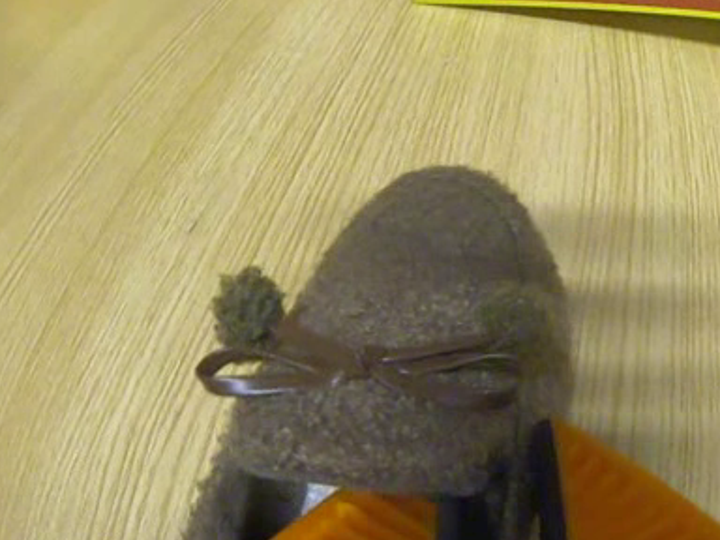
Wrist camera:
For this photo, is point column 141, row 120 or point column 150, row 355 closer to the camera? Use a full sentence.
Of point column 150, row 355 and point column 141, row 120, the one nearer the lens is point column 150, row 355.
Along the viewing direction, how far away is point column 218, row 42? Use a full sentence.
From the lens, point column 218, row 42 is about 0.351 m away.
How far back from the lens is point column 625, row 143? Use a full sentence.
Point column 625, row 143 has a depth from the camera of 0.252 m.
Check the photo: how much farther is point column 434, row 160 than point column 437, row 537? Use a full sentence.
The depth gap between point column 437, row 537 and the farther point column 434, row 160 is 0.162 m.
From this vantage point, how far off is point column 203, row 4? Use a full sentence.
The z-distance from the camera to point column 203, row 4 is 0.381 m.
Estimate the true distance between point column 218, row 42 and point column 203, row 4. Use a full sentence.
distance from point column 218, row 42 to point column 203, row 4 is roughly 0.060 m
